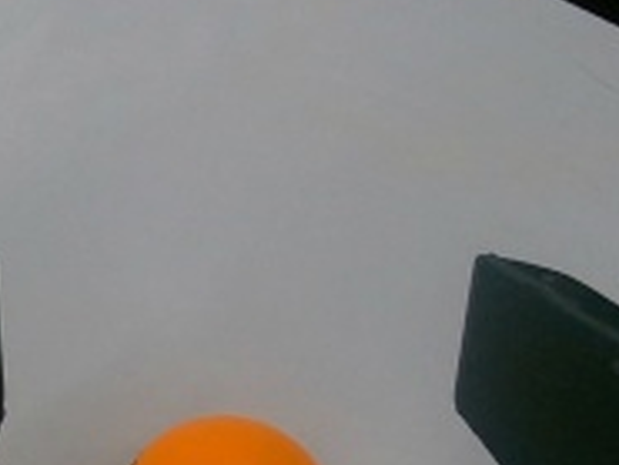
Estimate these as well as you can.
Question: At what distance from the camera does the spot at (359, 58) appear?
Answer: About 276 mm

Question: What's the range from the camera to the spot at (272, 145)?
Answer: About 231 mm

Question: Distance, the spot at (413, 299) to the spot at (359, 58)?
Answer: About 108 mm

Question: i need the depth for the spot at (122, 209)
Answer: About 197 mm

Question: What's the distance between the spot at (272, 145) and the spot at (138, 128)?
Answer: About 42 mm

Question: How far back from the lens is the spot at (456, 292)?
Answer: About 210 mm

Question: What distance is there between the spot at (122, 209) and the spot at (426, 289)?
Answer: About 86 mm

